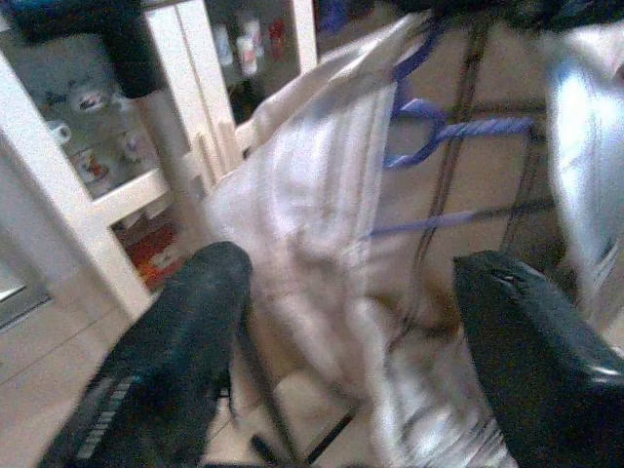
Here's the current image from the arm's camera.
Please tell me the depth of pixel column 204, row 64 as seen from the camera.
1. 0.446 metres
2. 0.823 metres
2.
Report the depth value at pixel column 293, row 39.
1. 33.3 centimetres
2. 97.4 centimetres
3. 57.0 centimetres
2.
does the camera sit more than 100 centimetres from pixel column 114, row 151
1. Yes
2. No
2.
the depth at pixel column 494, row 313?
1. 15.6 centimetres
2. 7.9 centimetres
2.
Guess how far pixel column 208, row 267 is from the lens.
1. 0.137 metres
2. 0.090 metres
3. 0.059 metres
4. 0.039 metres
2.
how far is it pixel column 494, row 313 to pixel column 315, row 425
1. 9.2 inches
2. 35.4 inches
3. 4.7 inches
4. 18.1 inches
2.
